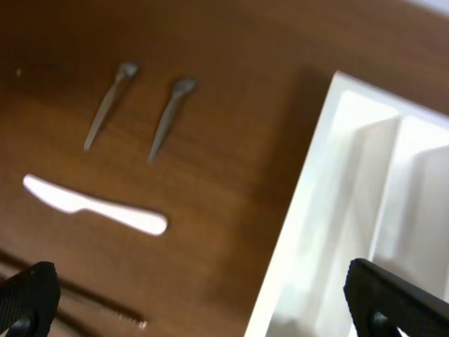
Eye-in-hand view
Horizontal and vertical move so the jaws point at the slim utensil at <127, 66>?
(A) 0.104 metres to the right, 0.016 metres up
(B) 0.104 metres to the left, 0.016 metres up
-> (B)
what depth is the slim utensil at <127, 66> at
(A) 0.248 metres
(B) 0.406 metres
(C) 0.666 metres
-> (B)
